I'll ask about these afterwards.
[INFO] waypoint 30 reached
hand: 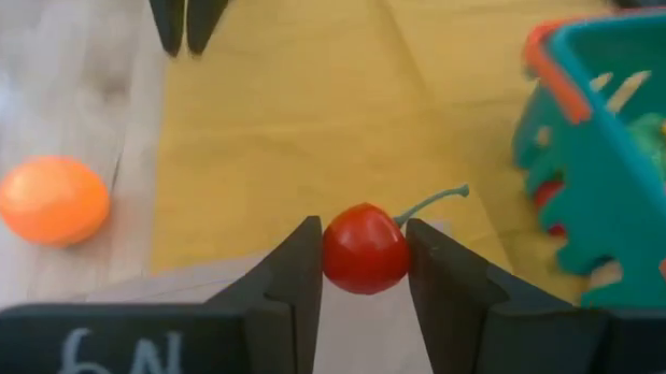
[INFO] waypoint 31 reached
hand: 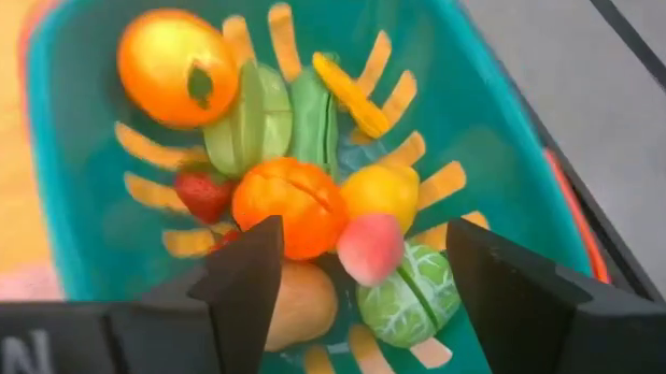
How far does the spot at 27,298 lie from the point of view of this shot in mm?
Around 187 mm

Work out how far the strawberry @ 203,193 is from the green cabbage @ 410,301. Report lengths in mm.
Around 121 mm

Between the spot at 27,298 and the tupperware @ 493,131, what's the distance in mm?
Around 253 mm

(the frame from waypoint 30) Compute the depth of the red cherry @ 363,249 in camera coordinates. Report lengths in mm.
Around 98 mm

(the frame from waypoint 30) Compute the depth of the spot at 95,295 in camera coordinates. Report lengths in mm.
Around 208 mm

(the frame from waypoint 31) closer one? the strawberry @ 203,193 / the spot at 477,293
The spot at 477,293

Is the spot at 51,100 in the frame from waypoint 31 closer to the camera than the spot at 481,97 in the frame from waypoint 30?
Yes

